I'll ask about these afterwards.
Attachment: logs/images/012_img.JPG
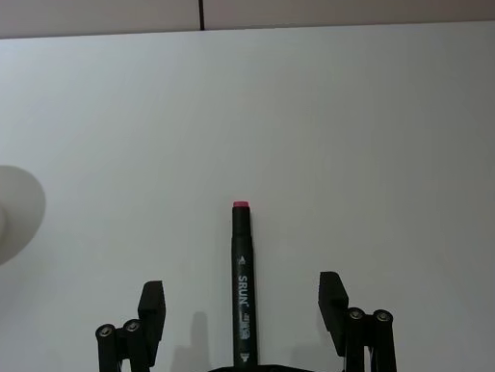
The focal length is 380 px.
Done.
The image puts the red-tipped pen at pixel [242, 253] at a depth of 25.4 centimetres.
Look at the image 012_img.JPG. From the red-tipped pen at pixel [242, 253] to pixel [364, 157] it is 13.9 centimetres.
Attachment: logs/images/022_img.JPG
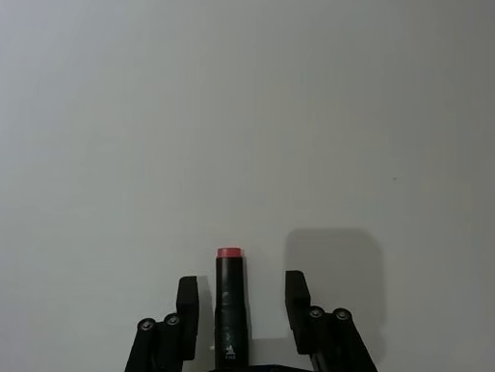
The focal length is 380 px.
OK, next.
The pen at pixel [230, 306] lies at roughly 17.6 centimetres from the camera.
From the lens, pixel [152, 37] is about 23.5 centimetres away.
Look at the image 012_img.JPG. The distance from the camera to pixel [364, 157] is 32.0 centimetres.
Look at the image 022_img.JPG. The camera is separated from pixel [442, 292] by 19.5 centimetres.
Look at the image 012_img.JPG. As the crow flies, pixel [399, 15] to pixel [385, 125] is 14.0 centimetres.
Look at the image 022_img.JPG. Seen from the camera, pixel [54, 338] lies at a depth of 17.7 centimetres.
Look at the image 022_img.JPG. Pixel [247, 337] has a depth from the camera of 17.5 centimetres.
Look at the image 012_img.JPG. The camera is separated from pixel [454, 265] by 27.8 centimetres.
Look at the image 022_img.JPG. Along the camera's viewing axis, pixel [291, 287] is 15.9 centimetres out.
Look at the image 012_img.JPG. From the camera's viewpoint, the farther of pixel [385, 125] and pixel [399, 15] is pixel [399, 15].
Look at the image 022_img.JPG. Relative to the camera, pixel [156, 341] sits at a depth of 13.8 centimetres.
